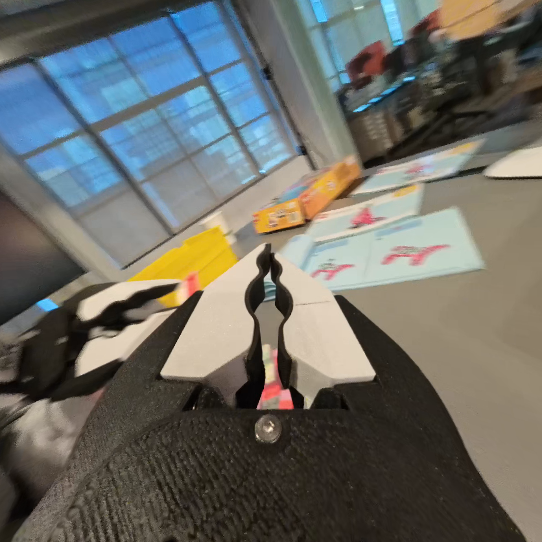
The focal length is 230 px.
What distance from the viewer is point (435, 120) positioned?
3259mm

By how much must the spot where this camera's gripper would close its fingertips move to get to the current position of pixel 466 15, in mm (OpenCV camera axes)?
(217, -269, 98)

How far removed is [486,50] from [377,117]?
116.3 cm

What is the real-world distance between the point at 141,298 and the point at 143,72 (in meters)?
3.550

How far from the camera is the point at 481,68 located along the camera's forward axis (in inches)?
96.28

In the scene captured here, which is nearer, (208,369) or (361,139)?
(208,369)

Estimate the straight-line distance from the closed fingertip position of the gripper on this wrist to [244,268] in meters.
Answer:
0.045

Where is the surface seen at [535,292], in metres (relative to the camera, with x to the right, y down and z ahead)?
(0.173, 0.014, 0.149)

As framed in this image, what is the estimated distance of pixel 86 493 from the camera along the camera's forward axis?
4.2 cm

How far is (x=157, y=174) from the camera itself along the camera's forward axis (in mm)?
2756

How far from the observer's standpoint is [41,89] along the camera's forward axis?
2.230 meters

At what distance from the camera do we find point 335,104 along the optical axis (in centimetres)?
314.4

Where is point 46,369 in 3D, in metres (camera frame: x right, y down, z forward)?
(-0.186, 0.081, 0.188)

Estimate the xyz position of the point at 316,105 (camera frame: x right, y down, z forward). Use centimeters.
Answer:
(59.5, -217.1, 298.7)

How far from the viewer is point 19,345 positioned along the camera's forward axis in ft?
0.662

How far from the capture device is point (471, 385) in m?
0.127

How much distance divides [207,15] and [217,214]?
11.904 ft

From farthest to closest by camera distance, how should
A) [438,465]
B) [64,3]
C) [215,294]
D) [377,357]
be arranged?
1. [64,3]
2. [215,294]
3. [377,357]
4. [438,465]

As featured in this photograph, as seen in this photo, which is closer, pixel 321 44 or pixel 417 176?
pixel 417 176

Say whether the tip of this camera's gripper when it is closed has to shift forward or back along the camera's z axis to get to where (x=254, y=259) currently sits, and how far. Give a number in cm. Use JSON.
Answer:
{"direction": "back", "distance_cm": 3.5}

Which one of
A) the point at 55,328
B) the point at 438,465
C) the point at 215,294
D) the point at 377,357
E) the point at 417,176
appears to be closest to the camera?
the point at 438,465

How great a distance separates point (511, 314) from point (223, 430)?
0.190m

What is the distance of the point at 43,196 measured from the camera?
2.298 metres

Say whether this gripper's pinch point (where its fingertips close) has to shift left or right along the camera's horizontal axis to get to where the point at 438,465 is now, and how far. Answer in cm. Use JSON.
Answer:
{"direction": "right", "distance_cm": 3.5}

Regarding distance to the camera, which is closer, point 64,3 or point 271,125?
point 64,3

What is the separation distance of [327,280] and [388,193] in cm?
25.2

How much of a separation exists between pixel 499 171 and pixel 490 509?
375 millimetres
